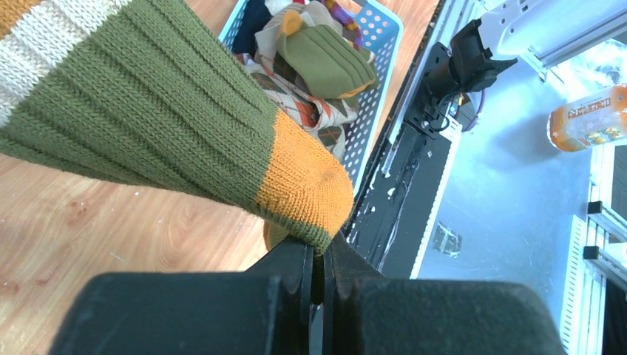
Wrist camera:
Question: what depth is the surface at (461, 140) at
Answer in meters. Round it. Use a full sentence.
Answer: Relative to the camera, the surface at (461, 140) sits at a depth of 0.59m.

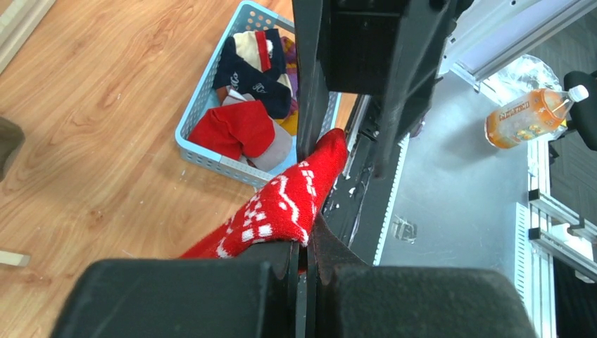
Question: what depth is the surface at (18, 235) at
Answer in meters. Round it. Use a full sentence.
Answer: Relative to the camera, the surface at (18, 235) sits at a depth of 0.36m.

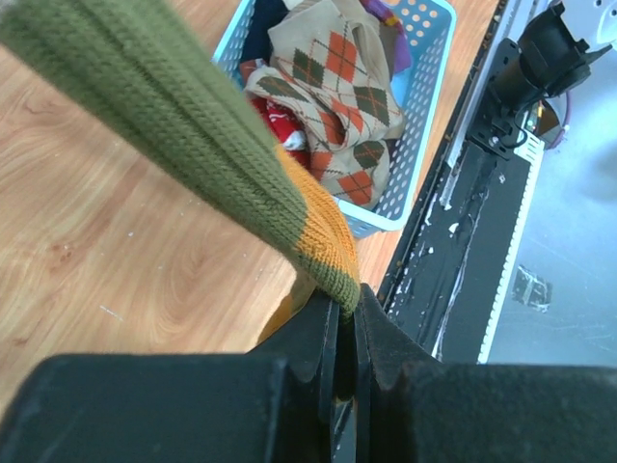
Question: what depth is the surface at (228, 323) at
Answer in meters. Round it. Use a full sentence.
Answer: Relative to the camera, the surface at (228, 323) sits at a depth of 0.39m.

